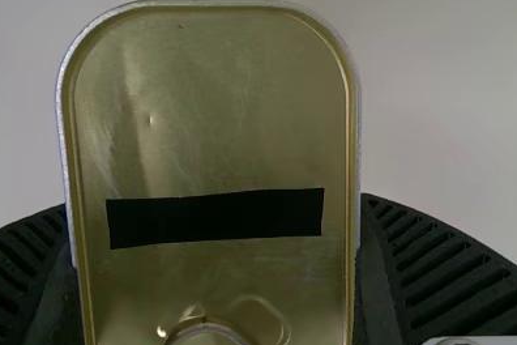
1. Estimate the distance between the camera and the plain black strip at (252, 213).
3.9 inches
